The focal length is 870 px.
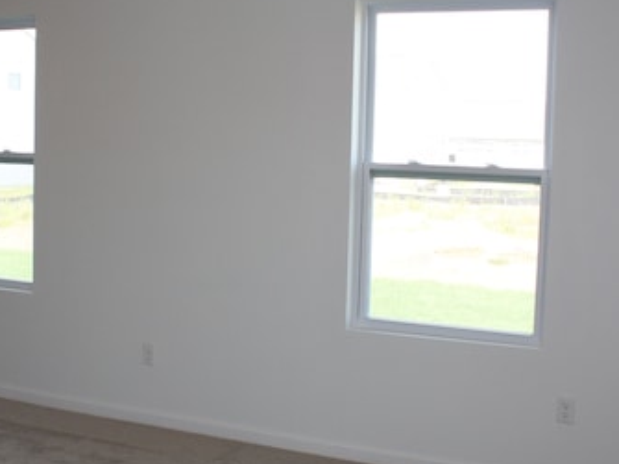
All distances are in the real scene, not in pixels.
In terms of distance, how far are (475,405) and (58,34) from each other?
2.95 metres

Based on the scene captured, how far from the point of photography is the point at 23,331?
4983 mm

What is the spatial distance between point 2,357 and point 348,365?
2.17 m

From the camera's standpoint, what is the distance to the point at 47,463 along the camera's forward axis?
398 cm

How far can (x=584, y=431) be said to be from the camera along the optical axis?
376 cm

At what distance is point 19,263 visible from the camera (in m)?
5.12

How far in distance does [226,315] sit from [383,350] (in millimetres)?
837

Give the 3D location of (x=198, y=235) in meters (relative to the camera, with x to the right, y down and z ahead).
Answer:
(-0.57, 0.02, 4.45)

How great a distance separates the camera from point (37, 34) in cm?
482

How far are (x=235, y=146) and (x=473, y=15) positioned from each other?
130 centimetres

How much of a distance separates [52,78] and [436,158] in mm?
2210

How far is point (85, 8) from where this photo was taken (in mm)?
4671

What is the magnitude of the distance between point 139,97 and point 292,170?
977 mm

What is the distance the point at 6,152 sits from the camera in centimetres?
511

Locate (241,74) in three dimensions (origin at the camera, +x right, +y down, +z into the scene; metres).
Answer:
(-0.34, -0.78, 4.30)

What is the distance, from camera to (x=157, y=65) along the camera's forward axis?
4.50 m

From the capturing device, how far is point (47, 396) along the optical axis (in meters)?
4.91

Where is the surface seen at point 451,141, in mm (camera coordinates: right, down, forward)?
(655, -418, 4037)
